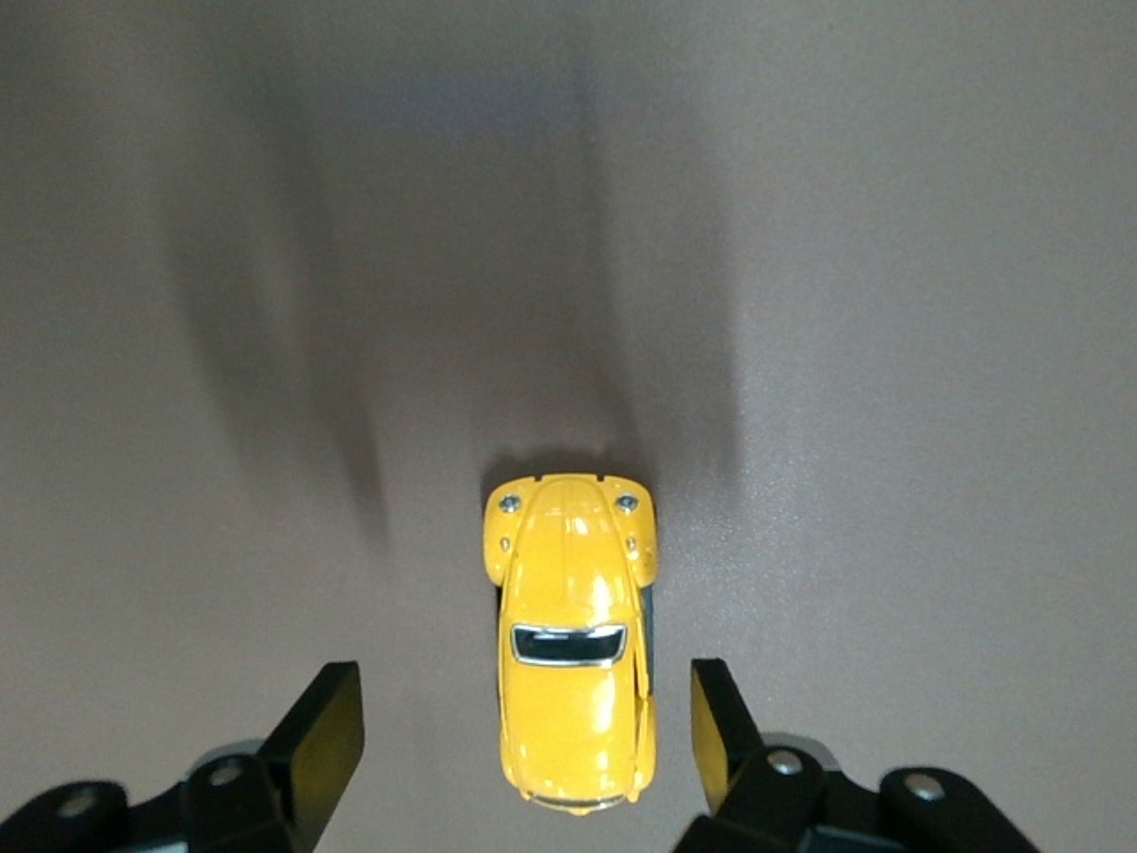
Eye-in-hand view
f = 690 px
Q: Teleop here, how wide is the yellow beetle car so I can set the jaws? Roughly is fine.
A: Close to 4 cm.
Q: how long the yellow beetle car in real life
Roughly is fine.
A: Looks like 9 cm.
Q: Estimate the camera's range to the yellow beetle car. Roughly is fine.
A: Its depth is about 17 cm.
